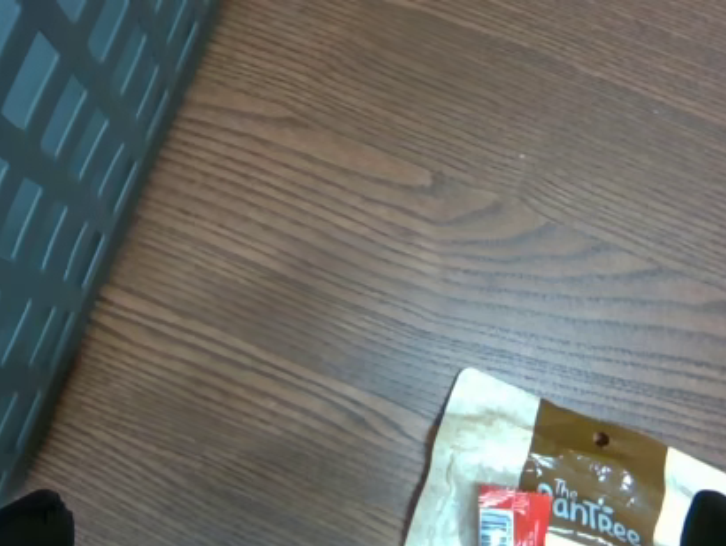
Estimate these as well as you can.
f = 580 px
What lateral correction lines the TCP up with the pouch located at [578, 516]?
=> 99 mm right.
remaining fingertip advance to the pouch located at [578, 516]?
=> 129 mm.
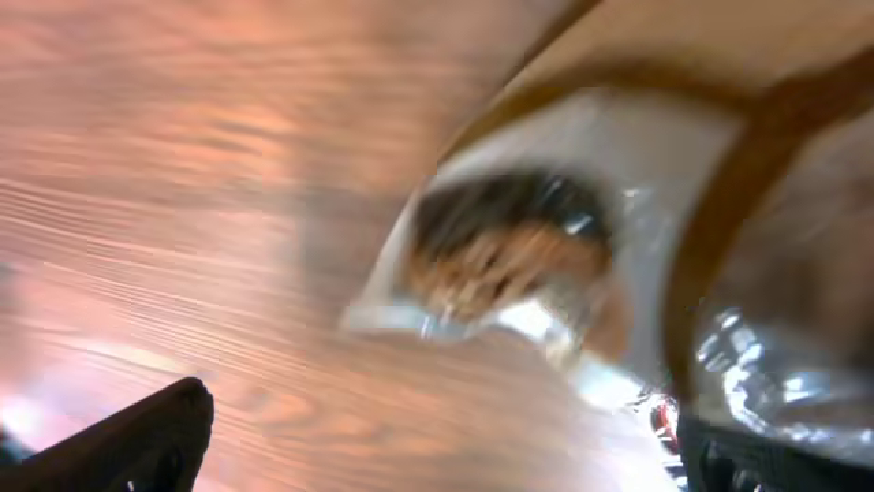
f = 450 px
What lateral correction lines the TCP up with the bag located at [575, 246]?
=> 28 mm right.
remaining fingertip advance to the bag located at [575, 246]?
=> 9 mm.
